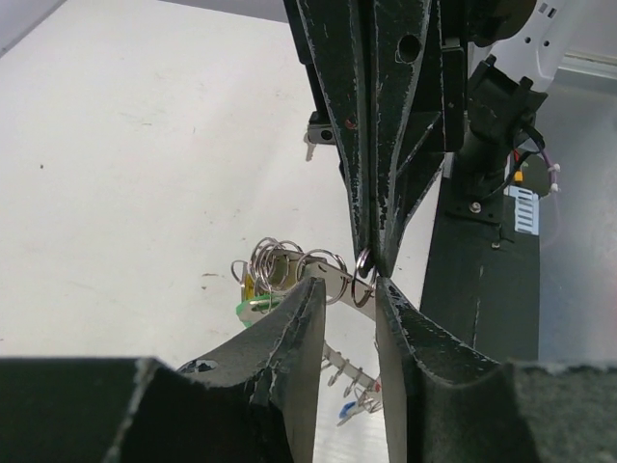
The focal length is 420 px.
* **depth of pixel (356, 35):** 15.2 cm
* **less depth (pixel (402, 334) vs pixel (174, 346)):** pixel (402, 334)
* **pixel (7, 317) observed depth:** 46.5 cm
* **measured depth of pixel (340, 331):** 43.7 cm
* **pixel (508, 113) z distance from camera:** 42.7 cm
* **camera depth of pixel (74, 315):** 46.3 cm
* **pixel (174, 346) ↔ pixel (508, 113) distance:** 42.5 cm
